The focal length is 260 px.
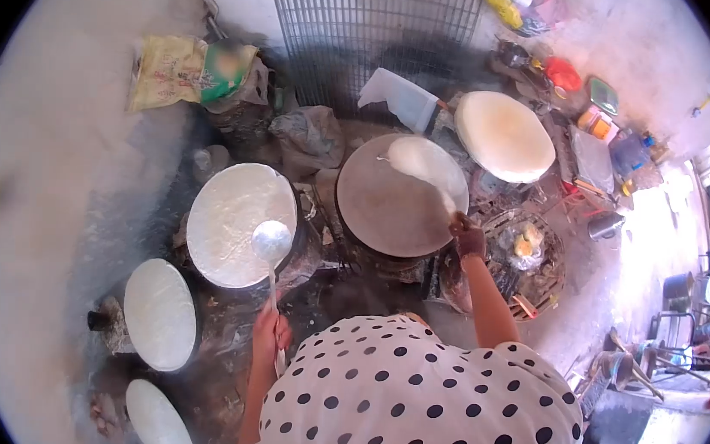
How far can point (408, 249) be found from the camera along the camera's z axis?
2.336 ft

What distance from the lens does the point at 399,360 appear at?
0.284 metres

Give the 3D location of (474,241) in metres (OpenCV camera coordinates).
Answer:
(0.283, 0.044, 0.574)

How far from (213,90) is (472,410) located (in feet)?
4.779

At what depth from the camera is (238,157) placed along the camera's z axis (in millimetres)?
1724

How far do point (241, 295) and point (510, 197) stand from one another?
166.9cm

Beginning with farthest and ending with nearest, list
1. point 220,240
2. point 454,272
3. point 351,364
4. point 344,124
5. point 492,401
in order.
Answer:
1. point 344,124
2. point 454,272
3. point 220,240
4. point 351,364
5. point 492,401

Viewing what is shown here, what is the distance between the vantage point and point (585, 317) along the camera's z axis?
3.519 feet

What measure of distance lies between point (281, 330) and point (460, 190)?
1.933 ft

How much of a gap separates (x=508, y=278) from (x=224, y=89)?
4.705 feet

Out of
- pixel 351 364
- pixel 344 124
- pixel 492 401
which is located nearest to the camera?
pixel 492 401

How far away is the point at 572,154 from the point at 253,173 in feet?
4.437

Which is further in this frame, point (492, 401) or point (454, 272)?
point (454, 272)

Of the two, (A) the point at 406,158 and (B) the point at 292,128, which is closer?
(A) the point at 406,158

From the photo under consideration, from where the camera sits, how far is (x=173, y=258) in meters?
1.354

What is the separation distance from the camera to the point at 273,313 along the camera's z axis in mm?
468

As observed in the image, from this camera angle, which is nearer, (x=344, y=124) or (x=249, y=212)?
(x=249, y=212)

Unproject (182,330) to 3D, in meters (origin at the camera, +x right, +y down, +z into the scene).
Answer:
(-0.526, 0.320, 0.619)

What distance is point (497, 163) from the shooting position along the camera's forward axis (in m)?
0.718

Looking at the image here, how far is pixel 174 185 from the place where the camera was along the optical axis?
128.3 centimetres

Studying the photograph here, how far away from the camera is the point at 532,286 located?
688 millimetres

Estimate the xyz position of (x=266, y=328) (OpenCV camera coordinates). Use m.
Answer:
(-0.166, 0.196, 0.441)

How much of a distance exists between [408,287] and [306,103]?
1.350m
